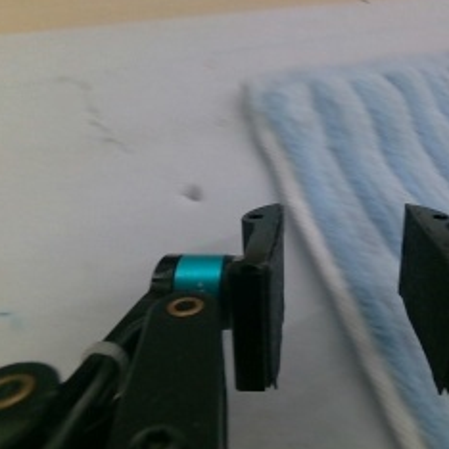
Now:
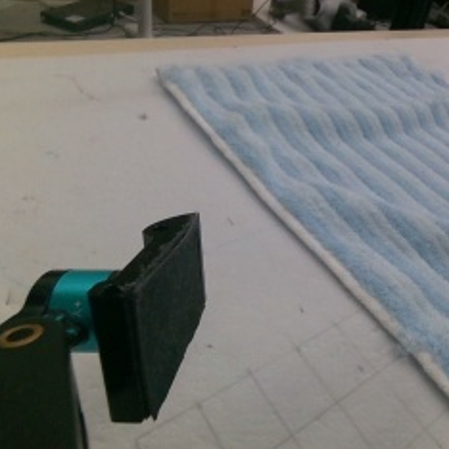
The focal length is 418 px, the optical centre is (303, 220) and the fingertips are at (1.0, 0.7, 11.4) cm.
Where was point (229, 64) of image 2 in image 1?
[367, 67]
